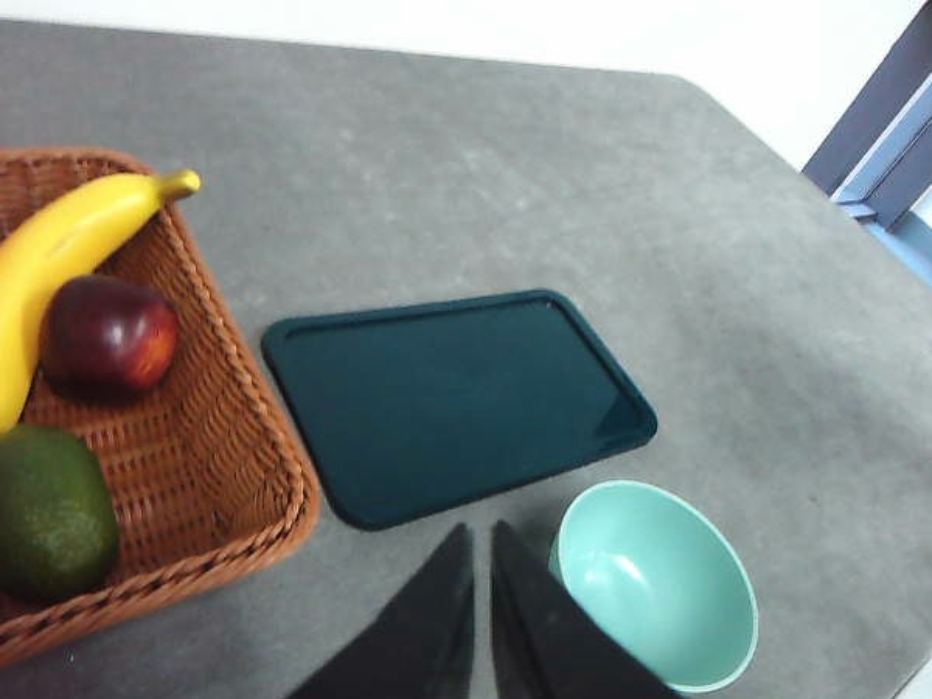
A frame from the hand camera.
1. Need the left-right offset of the wicker basket located at (232, 451) wrt the fingertips.
(1) right: 12.9 centimeters
(2) left: 12.9 centimeters
(2)
2. gap between jaw tips and the dark tray located at (455, 398)?
(1) 8.0 centimeters
(2) 17.1 centimeters
(3) 78.4 centimeters
(4) 36.6 centimeters
(4)
3. Where is the green bowl located at (656, 581) vertically relative to where my hand is pointing, in the wrist camera image?
(1) up: 20.1 centimeters
(2) down: 20.1 centimeters
(2)
4. Check the distance from my fingertips to the dark red-purple fruit located at (111, 334).
(1) 20.9 centimeters
(2) 29.4 centimeters
(3) 41.3 centimeters
(4) 58.1 centimeters
(2)
5. Is the avocado located at (42, 513) right of the gripper or left of it?
(1) right
(2) left
(2)
6. Distance of the banana located at (55, 272) from the gripper fingertips?
(1) 18.4 centimeters
(2) 34.9 centimeters
(2)
